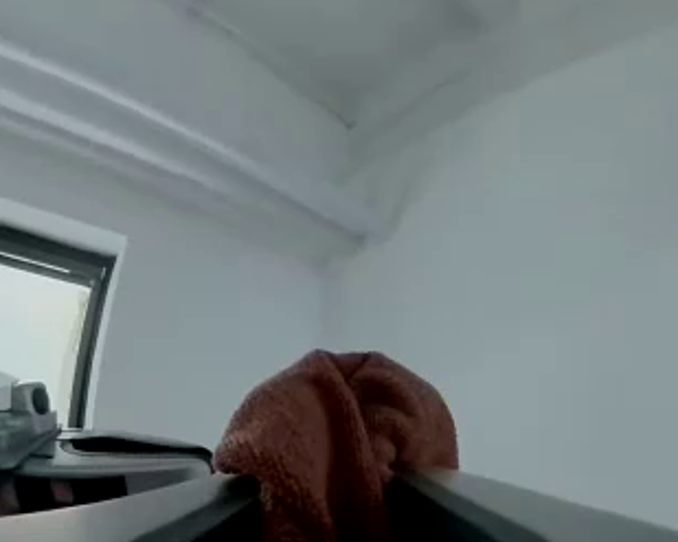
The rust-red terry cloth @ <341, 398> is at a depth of 0.102 m.
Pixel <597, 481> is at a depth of 0.683 m.
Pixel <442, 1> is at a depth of 1.644 m.
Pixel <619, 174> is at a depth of 0.880 m.
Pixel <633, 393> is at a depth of 0.699 m.
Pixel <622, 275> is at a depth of 0.813 m.
